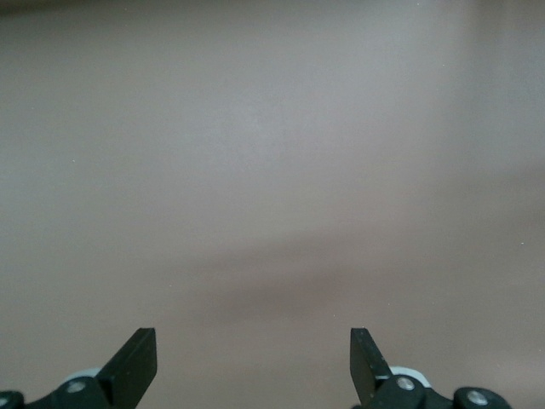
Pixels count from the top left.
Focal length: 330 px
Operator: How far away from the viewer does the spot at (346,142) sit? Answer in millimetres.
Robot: 598 mm.
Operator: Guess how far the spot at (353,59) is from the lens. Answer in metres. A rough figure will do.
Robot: That's 0.58 m.
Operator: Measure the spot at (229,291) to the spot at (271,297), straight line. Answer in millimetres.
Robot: Estimated: 80 mm.
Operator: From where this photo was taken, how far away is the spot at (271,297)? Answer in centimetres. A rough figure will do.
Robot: Somewhere near 63 cm.
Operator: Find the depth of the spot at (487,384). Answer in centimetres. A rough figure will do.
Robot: Depth: 65 cm.
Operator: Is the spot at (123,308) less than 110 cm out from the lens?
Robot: Yes
